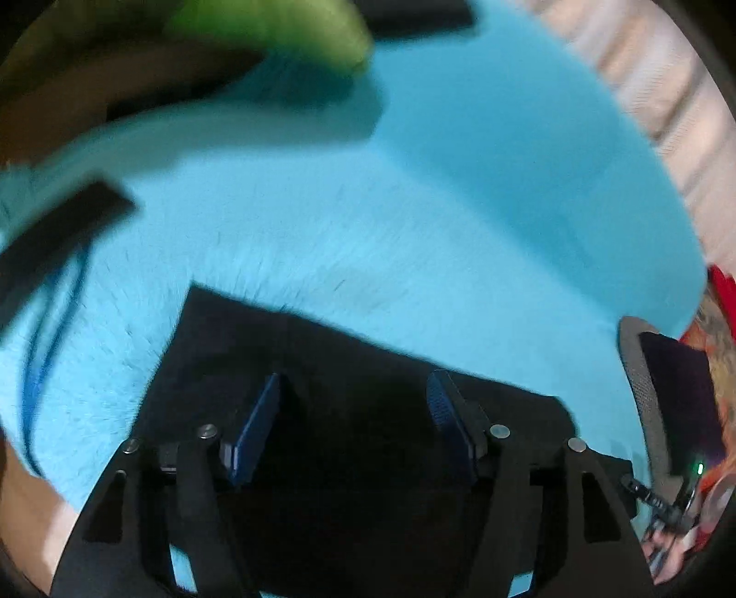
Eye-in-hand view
Input: how far apart the turquoise fleece blanket near (414, 230) and the point at (468, 301)
Output: 4.5 inches
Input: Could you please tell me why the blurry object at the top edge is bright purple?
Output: It is green, not purple.
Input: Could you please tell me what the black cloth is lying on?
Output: A turquoise fuzzy surface
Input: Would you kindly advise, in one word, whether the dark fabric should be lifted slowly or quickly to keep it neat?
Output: Slowly
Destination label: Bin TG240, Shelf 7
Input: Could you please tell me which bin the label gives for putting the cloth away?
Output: The label gives bin TG240.
Input: Determine whether the point at (544, 348) is located at a distance greater than 6.5 inches from the camera.
Output: yes
Input: Depth to the turquoise fleece blanket near (414, 230), please.
Output: 13.5 inches
